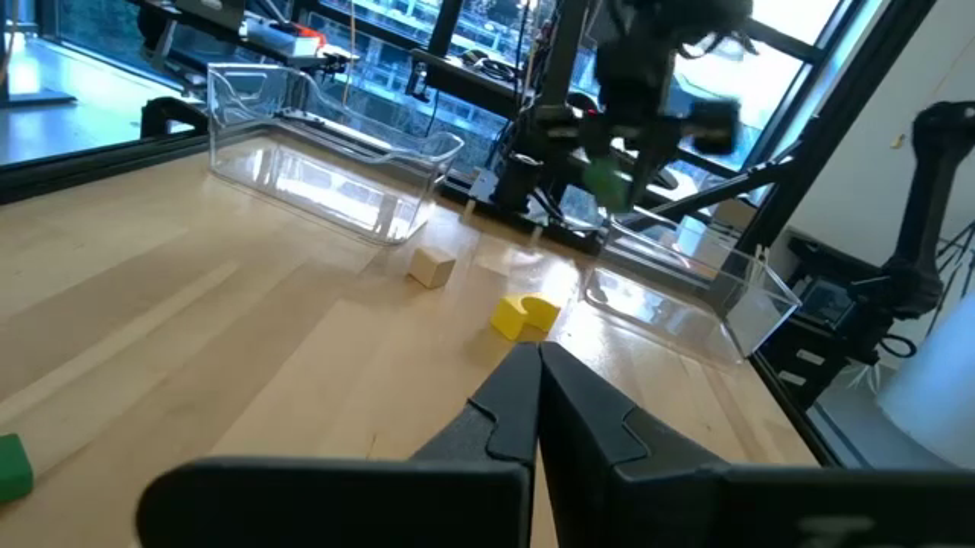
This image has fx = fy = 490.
(1) Compared with the green block seen at (15,465), does the yellow block seen at (529,309) need the focus ring turned more toward infinity?
Solution: yes
(2) A tight bounding box around the green block seen at (15,465) must grow to also include the yellow block seen at (529,309). Which side edge has to be pushed outward, the left or right one?
Solution: right
(3) If the picture were mirrored top-to-bottom, would the plain tan block seen at (431,265) then sit nearer the top edge than the green block seen at (15,465)?
Solution: no
(4) From the camera's perspective, if the gripper moves sideways to knock the plain tan block seen at (431,265) aside, is the gripper side closest to the plain tan block seen at (431,265) its left or right?
Solution: left
(5) For a time-of-flight sensor at the lens, would the plain tan block seen at (431,265) or the green block seen at (15,465) return its echo earlier? Answer the green block seen at (15,465) or the plain tan block seen at (431,265).
Solution: the green block
(6) In a top-to-bottom list of what's in the photo, would the yellow block seen at (529,309) be placed after the green block seen at (15,465)?
Solution: no
